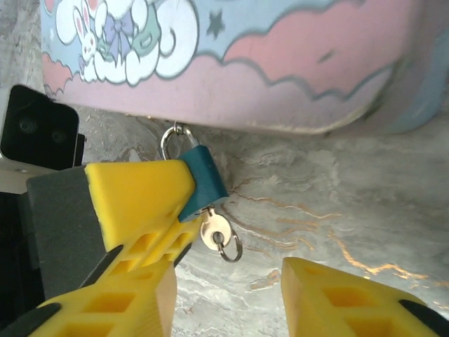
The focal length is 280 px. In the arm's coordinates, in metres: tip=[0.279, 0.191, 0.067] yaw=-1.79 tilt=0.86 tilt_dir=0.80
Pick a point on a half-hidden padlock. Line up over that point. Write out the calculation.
Half-hidden padlock: pixel (209, 193)
Going straight down, the gripper lands at: (305, 238)
Offset right in the picture ~ -0.015 m
Offset up in the picture ~ 0.026 m
Picture right, in the arm's axes = (cos(yaw), sin(yaw)) = (cos(-1.79), sin(-1.79)) = (-0.217, -0.976)
Picture up, in the arm's axes = (-sin(yaw), cos(yaw)) = (0.976, -0.217)
Move = offset right * picture right + offset up * picture up = -0.015 * (-0.217, -0.976) + 0.026 * (0.976, -0.217) = (0.029, 0.009) m
Goal = tip + move = (0.279, 0.191) + (0.029, 0.009) = (0.308, 0.200) m
Length of the move = sqrt(0.029**2 + 0.009**2) = 0.030 m
Already lined up (within 0.02 m)? 0.030 >= 0.02, so no
